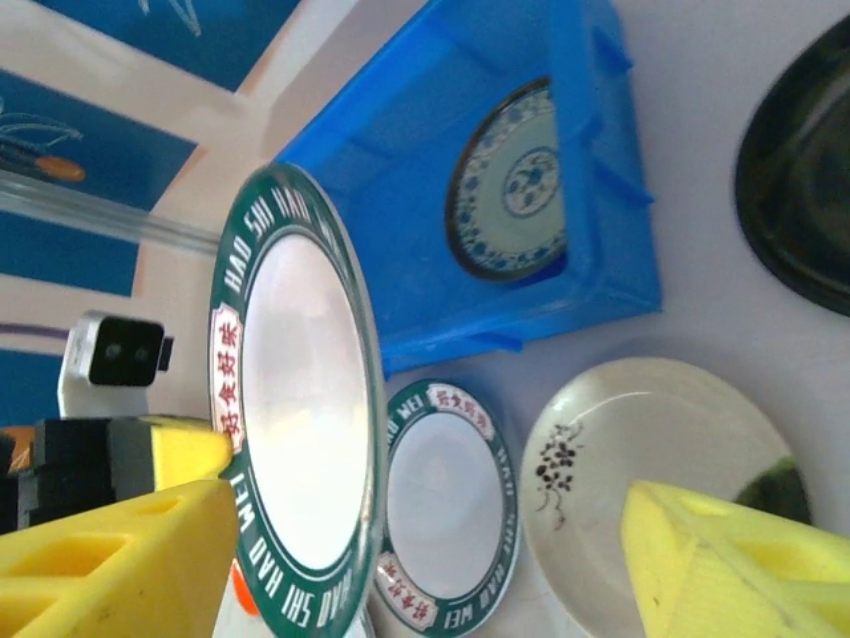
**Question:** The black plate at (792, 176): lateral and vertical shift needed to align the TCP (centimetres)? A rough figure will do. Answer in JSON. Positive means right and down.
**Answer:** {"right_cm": 17, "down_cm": -2}

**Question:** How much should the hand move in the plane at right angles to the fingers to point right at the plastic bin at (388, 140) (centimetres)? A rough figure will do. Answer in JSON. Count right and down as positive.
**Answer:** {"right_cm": -4, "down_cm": 0}

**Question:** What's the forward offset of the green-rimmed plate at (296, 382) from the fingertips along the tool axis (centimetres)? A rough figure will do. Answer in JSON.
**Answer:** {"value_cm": 13}

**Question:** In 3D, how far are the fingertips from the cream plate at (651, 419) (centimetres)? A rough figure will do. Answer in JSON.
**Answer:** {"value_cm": 22}

